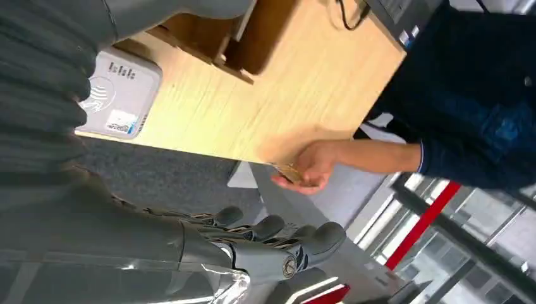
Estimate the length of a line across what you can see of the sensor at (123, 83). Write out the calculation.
True size ≈ 8.4 cm
Edge pixels: (105, 134), (134, 55)
Size in the image = √((134 - 105)² + (134 - 55)²) = 84 px
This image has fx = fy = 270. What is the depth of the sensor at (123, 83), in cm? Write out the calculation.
Distance = focal length · true size / size in the image = 270 · 8.4 / 84 = 27.0 cm
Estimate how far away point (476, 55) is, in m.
0.560
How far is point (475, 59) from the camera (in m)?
0.561
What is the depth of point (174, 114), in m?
0.331
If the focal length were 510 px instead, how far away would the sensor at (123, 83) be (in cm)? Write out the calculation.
Distance = focal length · true size / size in the image = 510 · 8.4 / 84 = 51.0 cm
